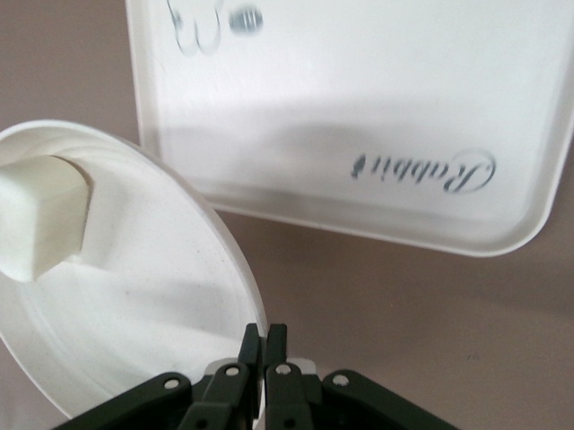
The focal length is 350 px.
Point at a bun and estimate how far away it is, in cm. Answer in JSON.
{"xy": [40, 228], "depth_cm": 17.8}
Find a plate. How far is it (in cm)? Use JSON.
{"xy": [135, 305], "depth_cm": 21.8}
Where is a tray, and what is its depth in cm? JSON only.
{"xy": [359, 99], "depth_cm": 22.6}
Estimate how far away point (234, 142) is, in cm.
27.6
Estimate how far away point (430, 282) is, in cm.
24.2
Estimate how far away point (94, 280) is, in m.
0.22
